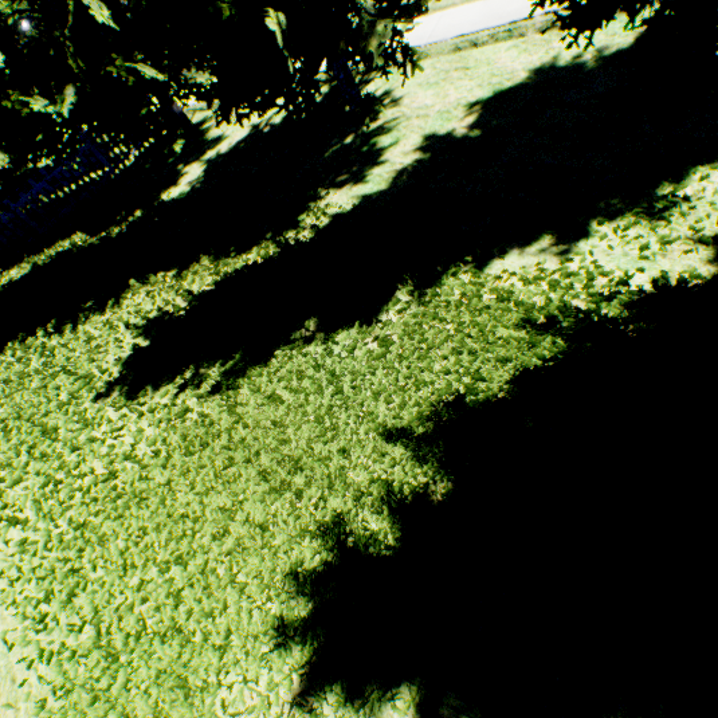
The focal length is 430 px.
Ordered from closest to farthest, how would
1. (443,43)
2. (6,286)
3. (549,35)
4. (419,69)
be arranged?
(419,69) < (549,35) < (443,43) < (6,286)

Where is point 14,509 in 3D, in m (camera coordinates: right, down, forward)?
(-4.31, 1.88, 5.15)

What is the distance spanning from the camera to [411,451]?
3857 mm

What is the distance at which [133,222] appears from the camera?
34.4 ft

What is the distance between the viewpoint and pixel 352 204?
23.0ft

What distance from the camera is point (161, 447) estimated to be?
16.2 feet

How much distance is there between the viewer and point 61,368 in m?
6.88

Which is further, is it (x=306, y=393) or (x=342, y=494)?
(x=306, y=393)

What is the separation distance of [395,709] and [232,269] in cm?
601

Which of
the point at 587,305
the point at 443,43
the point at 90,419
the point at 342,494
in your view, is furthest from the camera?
the point at 443,43

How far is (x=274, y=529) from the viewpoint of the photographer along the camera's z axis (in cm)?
381

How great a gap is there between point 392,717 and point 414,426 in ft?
6.90

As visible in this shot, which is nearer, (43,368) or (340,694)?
(340,694)

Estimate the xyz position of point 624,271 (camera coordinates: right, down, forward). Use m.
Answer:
(2.59, -0.85, 4.34)

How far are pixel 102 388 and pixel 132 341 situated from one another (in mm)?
890

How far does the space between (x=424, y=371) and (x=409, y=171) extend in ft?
13.7

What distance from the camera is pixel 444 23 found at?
892 centimetres

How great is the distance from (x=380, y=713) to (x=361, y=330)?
11.2 ft

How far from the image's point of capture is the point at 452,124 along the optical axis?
23.7ft

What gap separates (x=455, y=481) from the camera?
11.6 ft

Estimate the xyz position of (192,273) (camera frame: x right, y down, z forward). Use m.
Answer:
(-2.84, -1.45, 7.22)

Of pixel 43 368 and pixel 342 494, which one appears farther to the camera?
pixel 43 368

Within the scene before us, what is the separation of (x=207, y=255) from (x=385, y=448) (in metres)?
5.40
